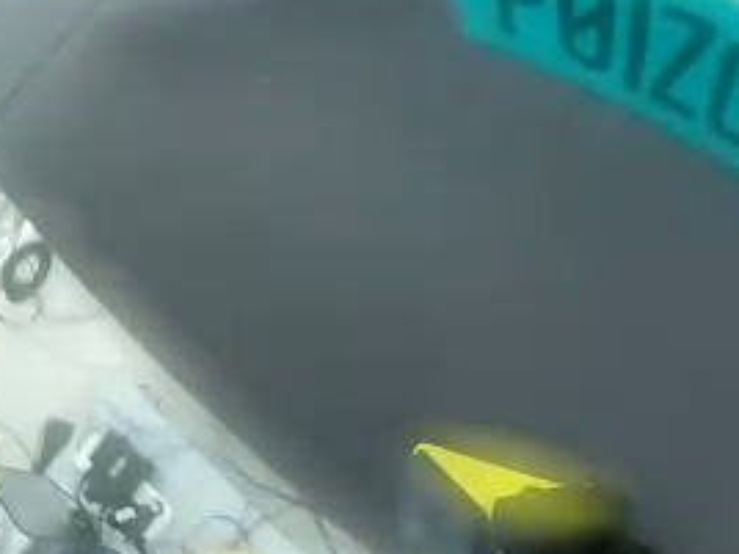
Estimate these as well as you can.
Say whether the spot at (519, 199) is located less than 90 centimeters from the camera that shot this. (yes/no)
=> yes
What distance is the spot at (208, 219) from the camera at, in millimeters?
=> 509 millimeters
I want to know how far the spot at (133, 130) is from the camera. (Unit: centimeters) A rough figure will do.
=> 58 centimeters
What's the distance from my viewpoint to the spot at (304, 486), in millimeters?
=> 401 millimeters
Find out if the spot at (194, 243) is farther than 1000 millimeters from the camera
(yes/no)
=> no
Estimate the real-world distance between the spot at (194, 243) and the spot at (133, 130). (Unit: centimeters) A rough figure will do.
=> 18 centimeters
